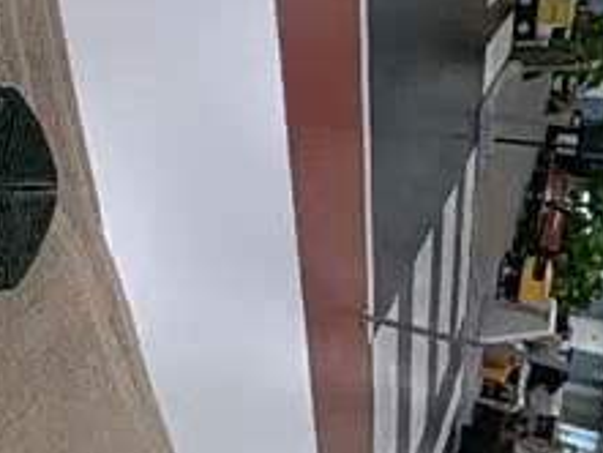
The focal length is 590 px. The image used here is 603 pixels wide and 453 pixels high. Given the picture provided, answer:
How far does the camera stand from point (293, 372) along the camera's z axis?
56.7 centimetres

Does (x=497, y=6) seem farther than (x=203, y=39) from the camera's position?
Yes

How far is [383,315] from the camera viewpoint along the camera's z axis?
4.112m

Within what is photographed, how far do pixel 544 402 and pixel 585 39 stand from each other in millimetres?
5588

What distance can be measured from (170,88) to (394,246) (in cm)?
384.8

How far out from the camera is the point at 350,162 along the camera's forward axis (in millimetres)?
3083

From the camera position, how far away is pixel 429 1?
4.026 metres

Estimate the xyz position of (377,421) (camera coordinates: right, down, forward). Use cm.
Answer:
(53.3, 138.5, 436.4)

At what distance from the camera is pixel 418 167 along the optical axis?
14.568ft

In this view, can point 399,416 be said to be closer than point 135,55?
No

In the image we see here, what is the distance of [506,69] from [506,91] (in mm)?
368

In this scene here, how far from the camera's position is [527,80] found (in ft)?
28.975

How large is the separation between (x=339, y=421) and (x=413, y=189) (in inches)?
67.60

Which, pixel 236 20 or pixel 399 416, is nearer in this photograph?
pixel 236 20

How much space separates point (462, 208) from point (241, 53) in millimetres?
6070

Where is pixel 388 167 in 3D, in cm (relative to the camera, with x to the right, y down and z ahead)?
(53.3, -37.0, 370.8)

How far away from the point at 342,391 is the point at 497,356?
5.483 metres

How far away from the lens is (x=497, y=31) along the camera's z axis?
22.826 feet

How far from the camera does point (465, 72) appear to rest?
5.526m

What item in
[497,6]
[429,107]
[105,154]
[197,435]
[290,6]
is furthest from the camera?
[497,6]

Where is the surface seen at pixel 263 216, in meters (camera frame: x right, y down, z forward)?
(-0.031, -0.008, 0.463)

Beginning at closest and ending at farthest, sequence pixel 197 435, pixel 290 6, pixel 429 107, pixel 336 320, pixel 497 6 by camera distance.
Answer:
pixel 197 435 → pixel 290 6 → pixel 336 320 → pixel 429 107 → pixel 497 6

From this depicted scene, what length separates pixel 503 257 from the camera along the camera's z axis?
984.9 cm
